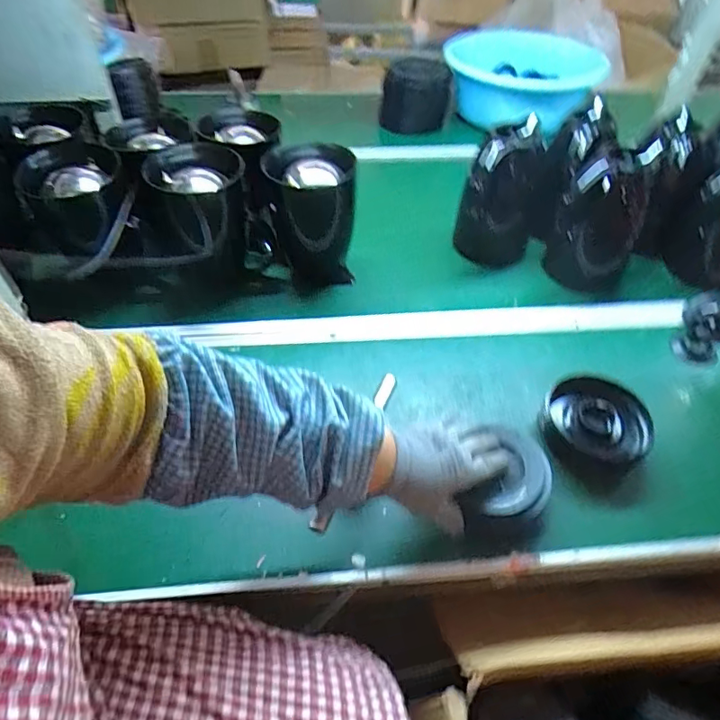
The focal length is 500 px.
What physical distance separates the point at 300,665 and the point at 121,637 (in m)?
0.137

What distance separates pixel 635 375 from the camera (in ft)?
2.346

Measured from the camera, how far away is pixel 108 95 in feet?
3.182

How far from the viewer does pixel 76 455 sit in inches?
11.32

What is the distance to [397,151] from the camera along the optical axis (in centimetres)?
108.4

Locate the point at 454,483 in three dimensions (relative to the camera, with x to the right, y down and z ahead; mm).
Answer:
(86, 113, 457)

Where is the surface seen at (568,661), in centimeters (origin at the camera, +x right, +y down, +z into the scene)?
(20.2, 29.3, 48.7)

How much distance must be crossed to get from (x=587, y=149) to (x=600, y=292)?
0.753 ft

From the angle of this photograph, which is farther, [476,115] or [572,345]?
[476,115]

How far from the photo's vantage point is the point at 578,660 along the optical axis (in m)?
0.487

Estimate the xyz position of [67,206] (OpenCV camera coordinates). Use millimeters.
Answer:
(-403, -211, 690)

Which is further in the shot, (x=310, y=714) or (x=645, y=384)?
(x=645, y=384)

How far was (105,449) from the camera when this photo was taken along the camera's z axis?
0.990 feet

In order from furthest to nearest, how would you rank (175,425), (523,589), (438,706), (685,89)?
(685,89)
(523,589)
(438,706)
(175,425)

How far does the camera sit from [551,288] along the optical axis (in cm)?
86.3

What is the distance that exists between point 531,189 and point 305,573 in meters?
0.679

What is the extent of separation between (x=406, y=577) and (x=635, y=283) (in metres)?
0.634

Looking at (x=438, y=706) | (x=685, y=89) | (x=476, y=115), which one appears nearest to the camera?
(x=438, y=706)

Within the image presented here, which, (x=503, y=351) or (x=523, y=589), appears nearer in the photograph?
(x=523, y=589)

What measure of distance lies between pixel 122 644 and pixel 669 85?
1.409 metres

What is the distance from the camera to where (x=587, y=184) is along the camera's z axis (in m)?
0.726

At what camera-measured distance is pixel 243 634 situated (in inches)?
15.84

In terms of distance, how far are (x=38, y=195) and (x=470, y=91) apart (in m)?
0.982
